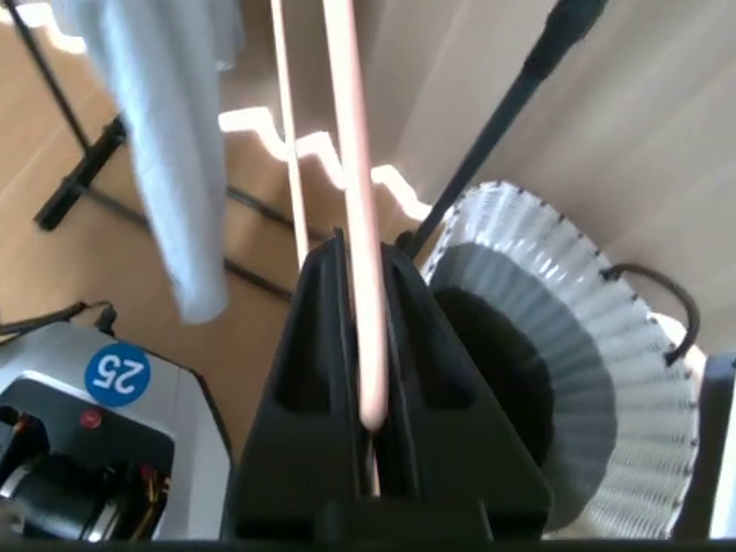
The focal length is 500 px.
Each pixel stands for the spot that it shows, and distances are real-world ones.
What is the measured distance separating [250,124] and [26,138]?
1.745 feet

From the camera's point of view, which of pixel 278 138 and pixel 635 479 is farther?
pixel 278 138

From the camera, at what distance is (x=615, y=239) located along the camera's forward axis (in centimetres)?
109.6

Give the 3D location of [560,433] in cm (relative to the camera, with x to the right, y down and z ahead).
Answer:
(33.0, 27.3, 90.6)

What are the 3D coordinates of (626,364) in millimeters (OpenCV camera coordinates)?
(374, 129, 771)

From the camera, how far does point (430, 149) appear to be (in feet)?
3.565

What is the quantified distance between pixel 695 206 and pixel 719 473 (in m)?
0.561

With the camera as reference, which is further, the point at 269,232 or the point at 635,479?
the point at 269,232

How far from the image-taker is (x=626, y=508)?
0.747 m

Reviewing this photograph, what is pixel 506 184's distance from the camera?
2.523 ft

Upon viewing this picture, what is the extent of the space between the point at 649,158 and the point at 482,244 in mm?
311

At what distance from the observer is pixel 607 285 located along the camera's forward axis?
2.452 feet

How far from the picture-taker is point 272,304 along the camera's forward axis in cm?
112.2

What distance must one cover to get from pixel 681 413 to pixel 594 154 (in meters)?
0.459

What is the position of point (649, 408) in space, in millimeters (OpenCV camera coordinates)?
(391, 186, 742)

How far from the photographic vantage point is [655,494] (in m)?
0.716

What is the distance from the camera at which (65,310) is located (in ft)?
3.353

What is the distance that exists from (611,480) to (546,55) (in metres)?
0.641

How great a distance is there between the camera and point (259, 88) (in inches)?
43.46

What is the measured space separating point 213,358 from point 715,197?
977 millimetres

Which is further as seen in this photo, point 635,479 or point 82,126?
point 82,126
